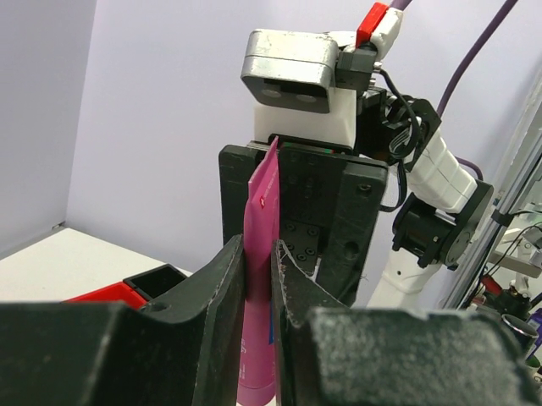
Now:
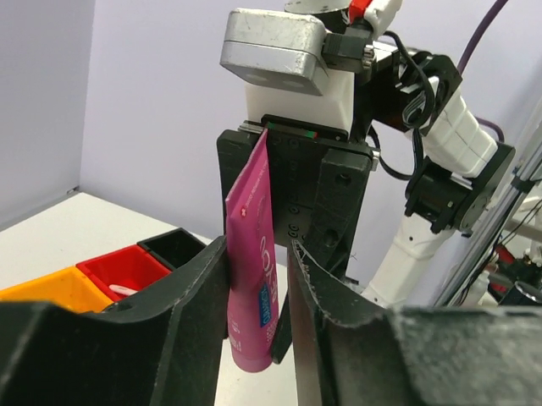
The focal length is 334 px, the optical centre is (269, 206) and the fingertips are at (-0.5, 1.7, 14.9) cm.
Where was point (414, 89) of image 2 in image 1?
[399, 126]
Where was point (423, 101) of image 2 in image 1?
[407, 136]
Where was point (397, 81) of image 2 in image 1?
[384, 119]
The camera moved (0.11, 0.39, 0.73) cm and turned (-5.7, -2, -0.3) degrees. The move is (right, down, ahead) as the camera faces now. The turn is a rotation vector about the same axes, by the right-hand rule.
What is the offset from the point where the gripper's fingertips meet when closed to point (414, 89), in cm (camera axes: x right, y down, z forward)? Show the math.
Same point in image 1: (399, 126)
Lens distortion: small
Without the rotation = (399, 126) rotated by (5.7, 2, 0.3) degrees = (417, 89)
Disparity in x = 417 - 414 = 3 px, too small to triangulate
Depth ≈ 24.3 cm
Right of the camera ≈ 10.7 cm
Down from the camera ≈ -8.7 cm
From the fingertips = (right, down, depth) - fingertips = (10.7, -8.7, 24.3) - (-0.5, 1.7, 14.9) = (11.2, -10.4, 9.4) cm
If I closed now, would that point be between the fingertips? no
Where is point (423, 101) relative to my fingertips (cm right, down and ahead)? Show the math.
Same point in image 1: (407, 136)
Lens distortion: small
Without the rotation = (407, 136) rotated by (5.7, 2, 0.3) degrees = (425, 100)
Disparity in x = 425 - 423 = 2 px, too small to triangulate
Depth ≈ 25.0 cm
Right of the camera ≈ 11.6 cm
Down from the camera ≈ -8.0 cm
From the fingertips = (right, down, depth) - fingertips = (11.6, -8.0, 25.0) - (-0.5, 1.7, 14.9) = (12.1, -9.7, 10.1) cm
If I closed now, would that point be between the fingertips? no
